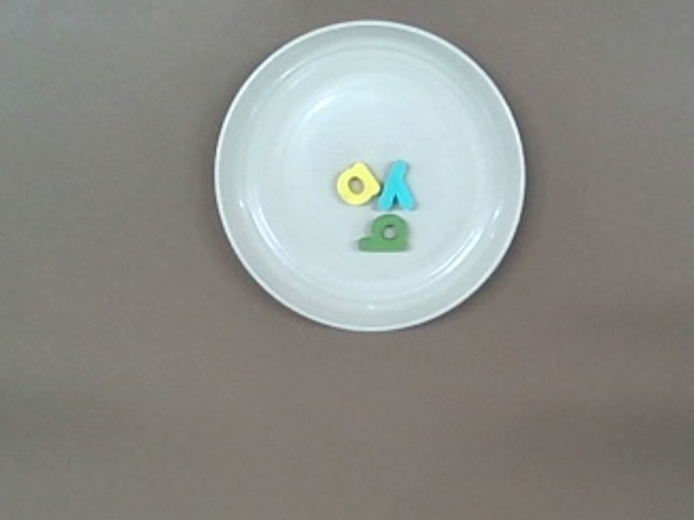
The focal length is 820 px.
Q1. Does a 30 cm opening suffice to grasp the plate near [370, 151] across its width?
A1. yep

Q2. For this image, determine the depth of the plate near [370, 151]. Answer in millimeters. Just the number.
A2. 540

